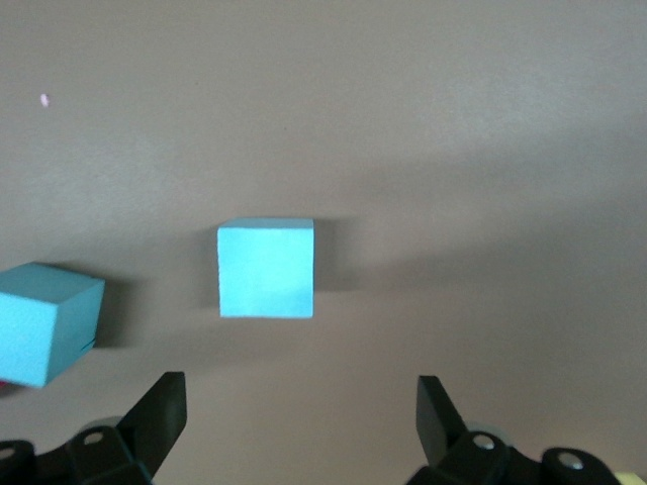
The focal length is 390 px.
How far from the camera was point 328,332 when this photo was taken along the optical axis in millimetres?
325

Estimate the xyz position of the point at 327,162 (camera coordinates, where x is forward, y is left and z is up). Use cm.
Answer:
(30.0, 0.0, 6.5)

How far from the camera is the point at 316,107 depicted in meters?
0.293

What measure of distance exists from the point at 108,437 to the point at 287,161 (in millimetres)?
228

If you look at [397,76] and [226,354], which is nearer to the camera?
[397,76]

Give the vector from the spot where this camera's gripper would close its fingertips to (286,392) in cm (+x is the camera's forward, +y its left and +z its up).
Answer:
(16.9, 2.4, -6.2)

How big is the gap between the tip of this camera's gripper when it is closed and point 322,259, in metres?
0.159

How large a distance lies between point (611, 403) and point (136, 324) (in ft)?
1.371

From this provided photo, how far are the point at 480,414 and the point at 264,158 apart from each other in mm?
288

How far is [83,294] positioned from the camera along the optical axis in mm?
279

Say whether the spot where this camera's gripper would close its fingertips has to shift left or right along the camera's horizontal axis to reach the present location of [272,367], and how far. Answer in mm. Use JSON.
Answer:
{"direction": "left", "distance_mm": 35}

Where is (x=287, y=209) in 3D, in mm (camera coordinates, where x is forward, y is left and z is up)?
(305, 30, 29)

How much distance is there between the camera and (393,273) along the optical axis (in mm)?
318

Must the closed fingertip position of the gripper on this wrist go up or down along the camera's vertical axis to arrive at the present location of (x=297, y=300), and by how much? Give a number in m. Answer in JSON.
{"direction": "up", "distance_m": 0.027}

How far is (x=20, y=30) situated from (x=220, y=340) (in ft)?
0.873

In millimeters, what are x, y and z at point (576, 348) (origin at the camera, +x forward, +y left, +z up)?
(338, -217, -88)

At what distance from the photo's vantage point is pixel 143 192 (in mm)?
298

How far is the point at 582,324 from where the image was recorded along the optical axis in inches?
13.16

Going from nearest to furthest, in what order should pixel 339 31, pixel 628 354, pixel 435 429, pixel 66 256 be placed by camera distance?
pixel 435 429 → pixel 339 31 → pixel 66 256 → pixel 628 354

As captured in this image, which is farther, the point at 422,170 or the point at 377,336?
the point at 377,336

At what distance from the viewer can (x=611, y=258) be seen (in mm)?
325

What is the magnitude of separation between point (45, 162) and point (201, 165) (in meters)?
0.116

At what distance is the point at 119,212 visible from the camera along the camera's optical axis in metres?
0.300

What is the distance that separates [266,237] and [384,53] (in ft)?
0.539

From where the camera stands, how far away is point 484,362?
336 millimetres

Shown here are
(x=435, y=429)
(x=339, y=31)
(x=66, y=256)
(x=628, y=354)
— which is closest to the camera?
(x=435, y=429)

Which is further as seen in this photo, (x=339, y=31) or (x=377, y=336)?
(x=377, y=336)
